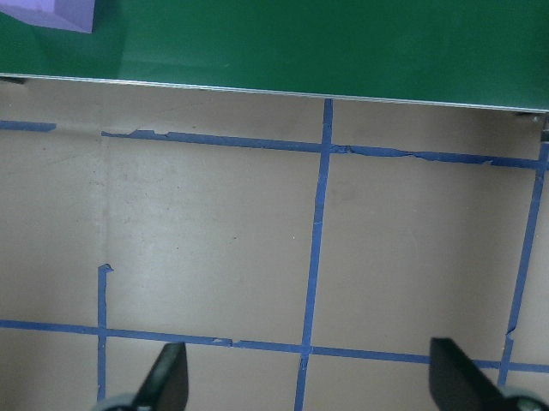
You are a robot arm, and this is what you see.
**between pixel 215,47 and pixel 159,105 which is further from camera**
Pixel 159,105.

**between pixel 449,394 and pixel 314,305 which is further from camera**
Pixel 314,305.

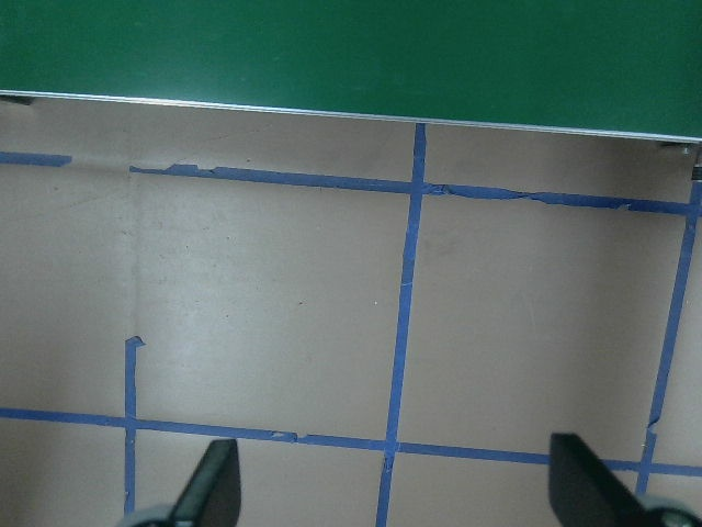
**between pixel 53,202 and pixel 657,100 which is further from camera**
Pixel 53,202.

**between pixel 464,97 and pixel 559,242 which is further from camera**
Pixel 559,242.

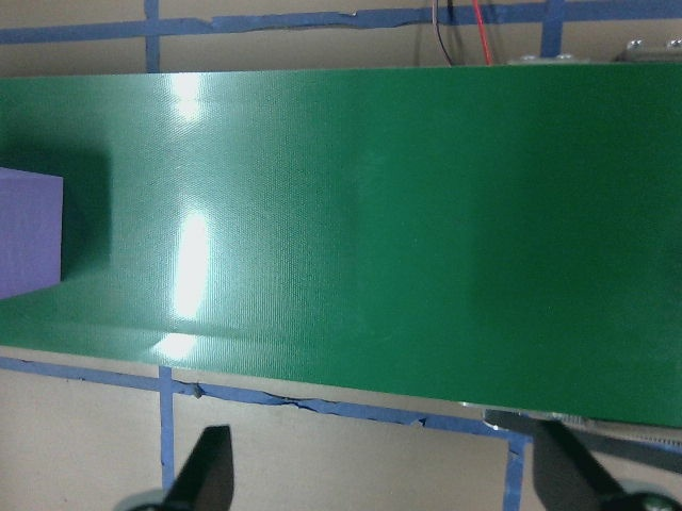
**between pixel 114,382 and pixel 482,163 which is further from camera**
Pixel 114,382.

**between pixel 341,468 and pixel 171,235 which is further from camera**
Pixel 341,468.

